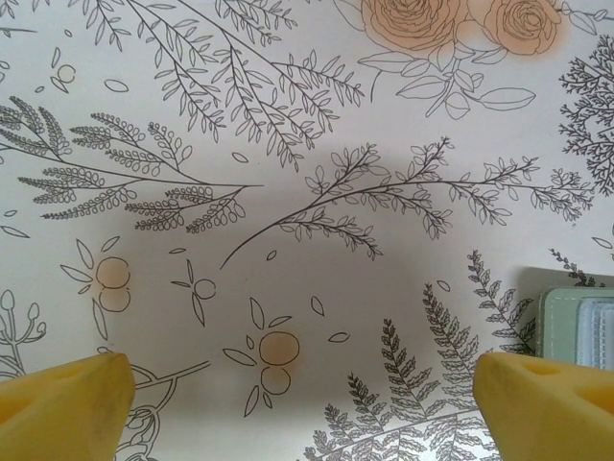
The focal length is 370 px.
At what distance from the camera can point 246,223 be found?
0.122 m

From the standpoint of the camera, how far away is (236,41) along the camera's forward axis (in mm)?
127

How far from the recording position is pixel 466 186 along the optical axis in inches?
5.04

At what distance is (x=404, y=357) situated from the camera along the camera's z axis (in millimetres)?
122

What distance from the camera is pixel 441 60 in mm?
131

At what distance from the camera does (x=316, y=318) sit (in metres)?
0.121

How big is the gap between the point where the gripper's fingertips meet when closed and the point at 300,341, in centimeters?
2.7

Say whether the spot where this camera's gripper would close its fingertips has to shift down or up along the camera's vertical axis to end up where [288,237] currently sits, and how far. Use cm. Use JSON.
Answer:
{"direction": "up", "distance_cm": 3.2}

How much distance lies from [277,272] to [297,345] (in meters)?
0.024

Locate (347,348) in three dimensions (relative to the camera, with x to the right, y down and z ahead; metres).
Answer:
(0.012, 0.038, 0.121)

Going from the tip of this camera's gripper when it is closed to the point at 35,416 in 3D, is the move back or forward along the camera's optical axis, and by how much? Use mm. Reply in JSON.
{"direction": "back", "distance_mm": 35}

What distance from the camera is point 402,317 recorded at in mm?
123

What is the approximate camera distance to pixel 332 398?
119 millimetres

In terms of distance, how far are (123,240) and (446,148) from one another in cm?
11.2

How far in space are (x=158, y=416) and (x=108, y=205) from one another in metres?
0.069

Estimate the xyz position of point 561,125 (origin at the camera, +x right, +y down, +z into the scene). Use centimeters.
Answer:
(9.0, -3.8, 13.2)

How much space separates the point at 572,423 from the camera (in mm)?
66

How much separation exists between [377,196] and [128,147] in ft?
0.275

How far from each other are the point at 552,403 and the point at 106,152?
0.136 m

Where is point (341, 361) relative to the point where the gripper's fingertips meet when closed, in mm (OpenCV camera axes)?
(8, 8, 27)

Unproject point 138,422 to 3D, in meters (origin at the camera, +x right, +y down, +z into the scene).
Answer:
(-0.053, 0.059, 0.115)

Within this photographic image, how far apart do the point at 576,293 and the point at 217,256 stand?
0.115 m
